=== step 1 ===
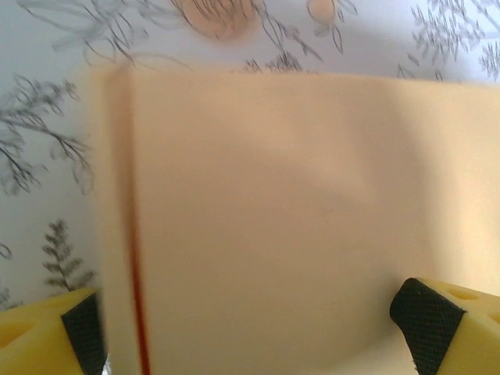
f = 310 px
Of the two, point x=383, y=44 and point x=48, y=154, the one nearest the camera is point x=48, y=154.
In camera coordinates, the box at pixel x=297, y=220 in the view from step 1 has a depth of 9 cm.
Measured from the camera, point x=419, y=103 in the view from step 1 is 13 cm away.
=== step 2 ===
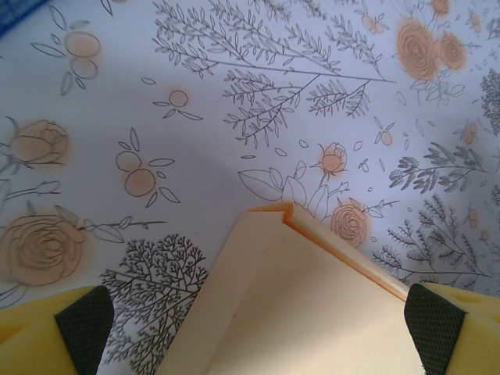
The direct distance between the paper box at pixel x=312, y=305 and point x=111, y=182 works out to 9 cm.
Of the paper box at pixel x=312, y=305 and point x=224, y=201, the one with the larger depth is point x=224, y=201.
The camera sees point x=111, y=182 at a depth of 12 cm.
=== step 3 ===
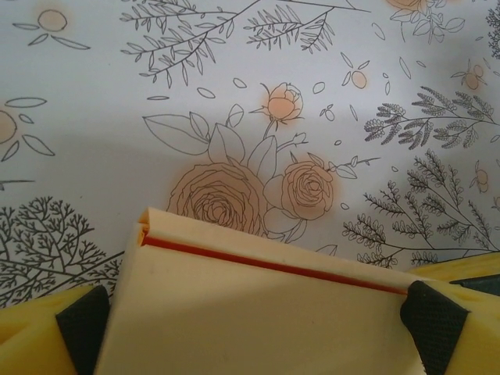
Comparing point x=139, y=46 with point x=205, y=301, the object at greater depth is point x=139, y=46.
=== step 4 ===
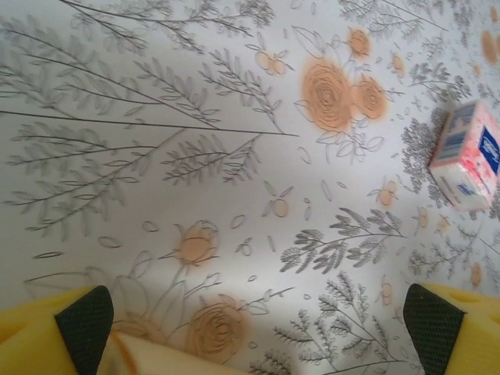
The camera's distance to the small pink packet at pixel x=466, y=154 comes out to 22 cm.
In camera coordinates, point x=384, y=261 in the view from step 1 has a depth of 10 cm.
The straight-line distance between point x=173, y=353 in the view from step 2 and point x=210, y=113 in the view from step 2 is 11 cm.
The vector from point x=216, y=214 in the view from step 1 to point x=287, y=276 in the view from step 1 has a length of 3 cm.
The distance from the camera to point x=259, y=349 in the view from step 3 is 7 cm.
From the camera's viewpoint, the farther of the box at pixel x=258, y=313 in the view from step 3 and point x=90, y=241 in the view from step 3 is point x=90, y=241 in the view from step 3.
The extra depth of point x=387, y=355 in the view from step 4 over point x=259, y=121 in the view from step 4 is 3 cm.
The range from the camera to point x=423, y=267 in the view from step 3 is 15 cm.
